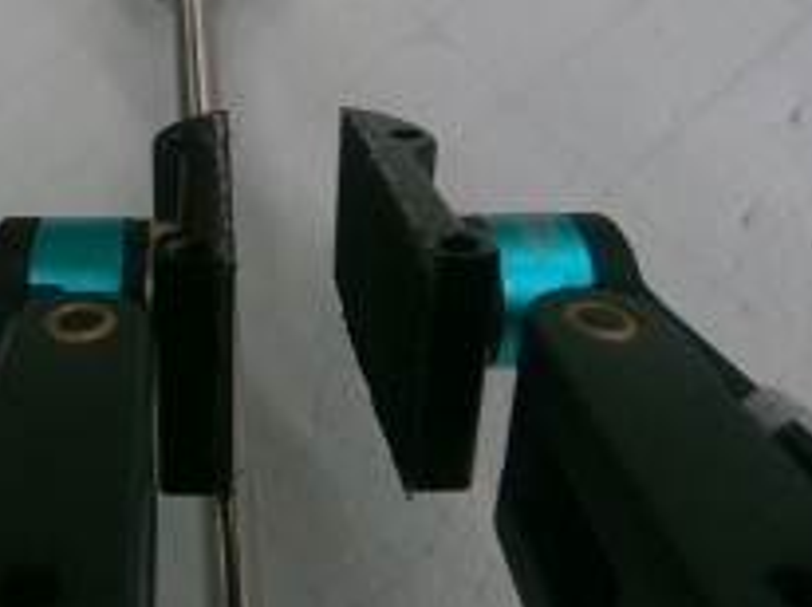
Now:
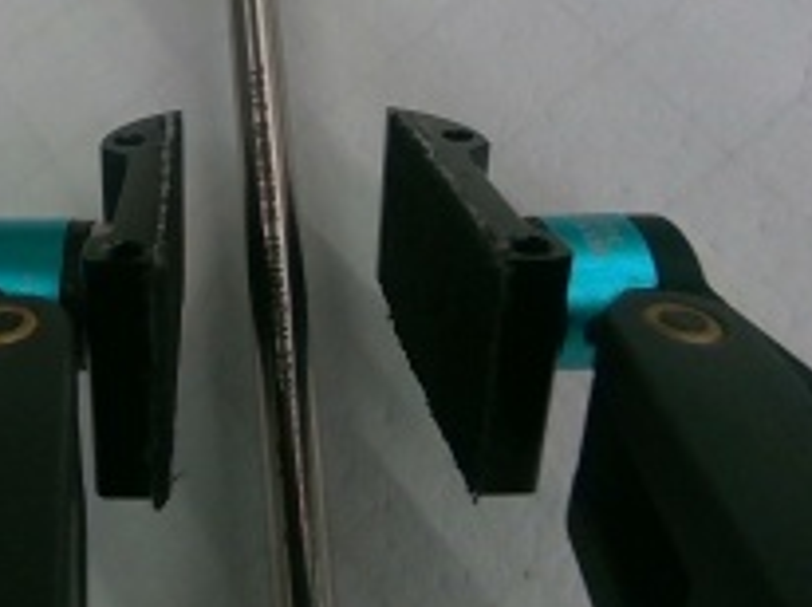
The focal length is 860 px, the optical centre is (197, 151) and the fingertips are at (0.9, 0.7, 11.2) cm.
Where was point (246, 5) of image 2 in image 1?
[190, 65]
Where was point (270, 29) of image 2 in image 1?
[210, 86]
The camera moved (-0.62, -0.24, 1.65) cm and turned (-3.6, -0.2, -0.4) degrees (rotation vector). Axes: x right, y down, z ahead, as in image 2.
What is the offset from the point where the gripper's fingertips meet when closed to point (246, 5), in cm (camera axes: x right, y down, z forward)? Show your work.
Match in image 1: (190, 65)
Lens distortion: small
Without the rotation = (190, 65) rotated by (3.6, 0.2, 0.4) degrees = (194, 10)
Parallax in x = 194 - 246 = -52 px
Pixels from centre = 194 - 197 = -3 px
Depth = (focal length · move right - pixels from centre · move ahead) / parallax = (860 · (-0.62) - (-3) · 1.65) / (-52) = (-533.2 - (-4.95)) / (-52) = -528.25 / (-52) = 10.2 cm
Right of the camera = (x - centre x) · depth / focal length = (246 - 197) · 10.2 / 860 = 0.6 cm
Down from the camera = (y - centre y) · depth / focal length = (5 - 151) · 10.2 / 860 = -1.7 cm
Offset = (right, down, depth) - fingertips = (0.6, -1.7, 10.2) - (0.9, 0.7, 11.2) = (-0.3, -2.4, -1.0) cm
Is that point where the fingertips would close? no
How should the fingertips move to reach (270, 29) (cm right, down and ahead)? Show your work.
Match in image 1: (210, 86)
Lens distortion: small
Without the rotation = (210, 86) rotated by (3.6, 0.2, 0.4) degrees = (214, 31)
Parallax in x = 214 - 270 = -56 px
Pixels from centre = 214 - 197 = 17 px
Depth = (focal length · move right - pixels from centre · move ahead) / parallax = (860 · (-0.62) - 17 · 1.65) / (-56) = (-533.2 - 28.05) / (-56) = -561.25 / (-56) = 10.0 cm
Right of the camera = (x - centre x) · depth / focal length = (270 - 197) · 10.0 / 860 = 0.8 cm
Down from the camera = (y - centre y) · depth / focal length = (29 - 151) · 10.0 / 860 = -1.4 cm
Offset = (right, down, depth) - fingertips = (0.8, -1.4, 10.0) - (0.9, 0.7, 11.2) = (-0.1, -2.1, -1.2) cm
Is that point where the fingertips would close? no
